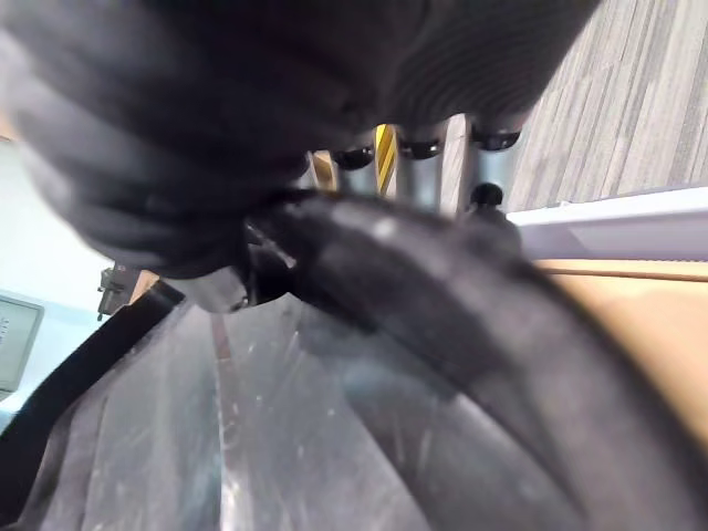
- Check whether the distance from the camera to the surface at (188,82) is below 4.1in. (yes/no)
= yes
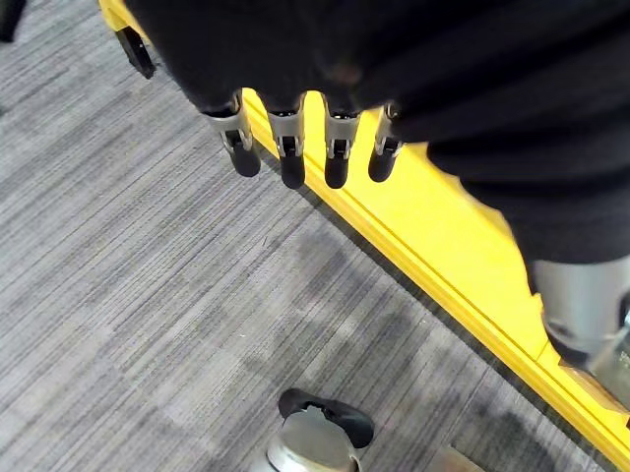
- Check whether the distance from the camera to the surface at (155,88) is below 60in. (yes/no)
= yes
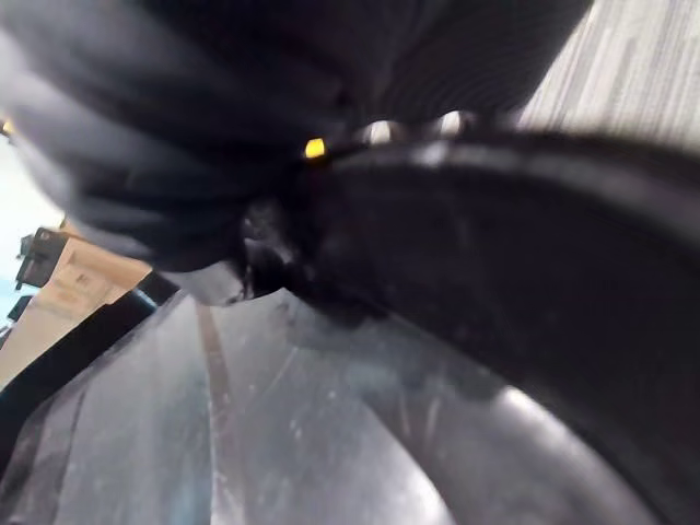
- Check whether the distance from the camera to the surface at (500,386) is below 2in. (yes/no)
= no
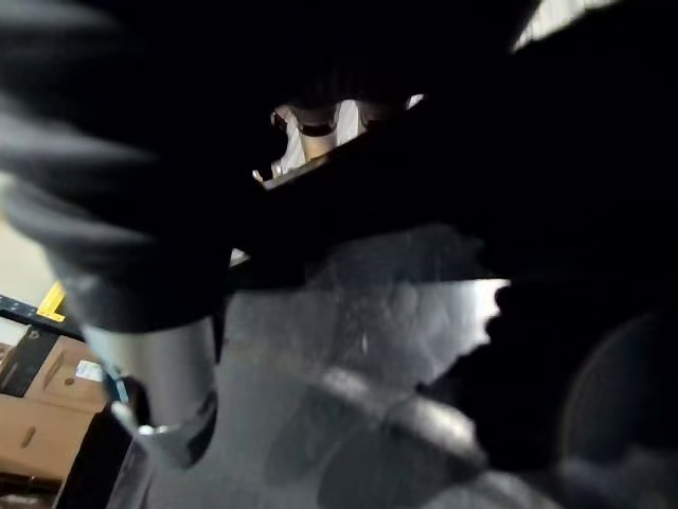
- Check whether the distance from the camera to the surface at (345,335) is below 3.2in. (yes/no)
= no
